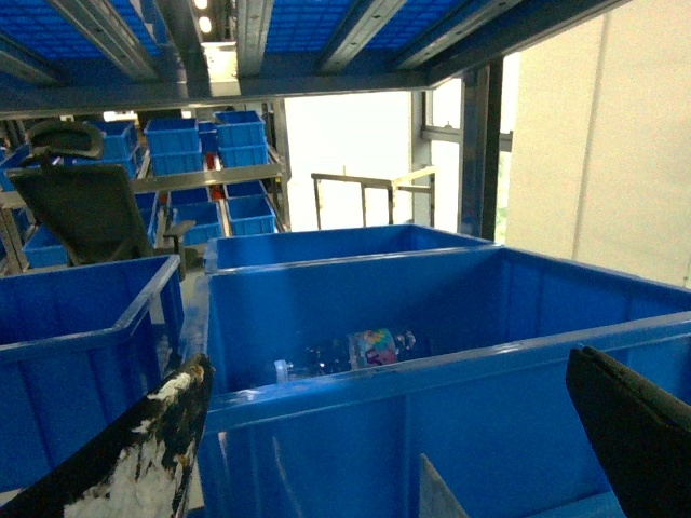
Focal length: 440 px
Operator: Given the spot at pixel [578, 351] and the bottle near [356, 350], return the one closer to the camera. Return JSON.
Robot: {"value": "spot at pixel [578, 351]"}
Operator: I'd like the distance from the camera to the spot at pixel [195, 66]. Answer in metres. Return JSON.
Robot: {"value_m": 0.727}
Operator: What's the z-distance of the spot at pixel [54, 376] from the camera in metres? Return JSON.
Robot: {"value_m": 0.458}
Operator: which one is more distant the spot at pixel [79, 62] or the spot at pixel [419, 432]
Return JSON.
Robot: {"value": "spot at pixel [79, 62]"}
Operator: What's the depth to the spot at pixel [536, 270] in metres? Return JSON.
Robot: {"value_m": 0.632}
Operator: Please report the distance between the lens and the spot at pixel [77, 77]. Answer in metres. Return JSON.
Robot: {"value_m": 0.711}
